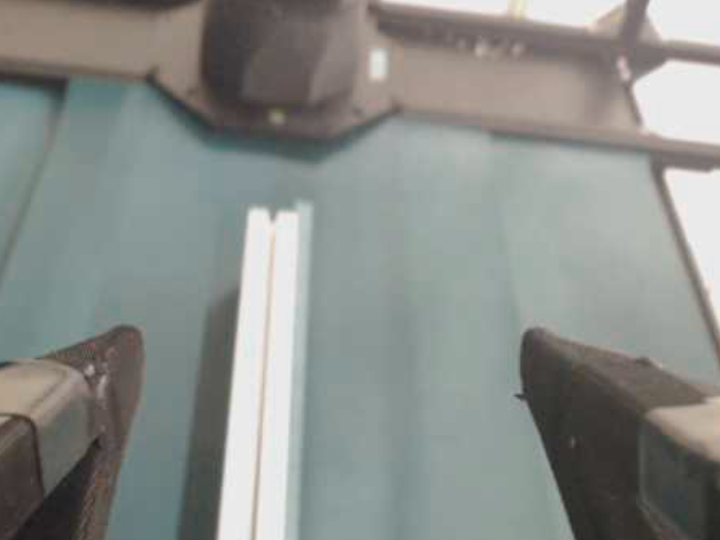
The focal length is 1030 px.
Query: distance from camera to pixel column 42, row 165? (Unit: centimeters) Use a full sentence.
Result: From where the picture was taken, pixel column 42, row 165 is about 73.8 centimeters away.
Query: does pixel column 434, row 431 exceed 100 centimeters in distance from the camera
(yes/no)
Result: no
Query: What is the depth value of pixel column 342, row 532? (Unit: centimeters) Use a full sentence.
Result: Measured from the camera, pixel column 342, row 532 is 54.9 centimeters away.
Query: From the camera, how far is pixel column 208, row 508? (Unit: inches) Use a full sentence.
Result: The distance between the lens and pixel column 208, row 508 is 21.5 inches.
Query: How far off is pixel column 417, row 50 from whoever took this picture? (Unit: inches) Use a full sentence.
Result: The depth of pixel column 417, row 50 is 37.0 inches.
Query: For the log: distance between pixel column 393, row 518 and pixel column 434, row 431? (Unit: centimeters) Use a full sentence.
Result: Pixel column 434, row 431 lies at a distance from pixel column 393, row 518 of about 6.9 centimeters.
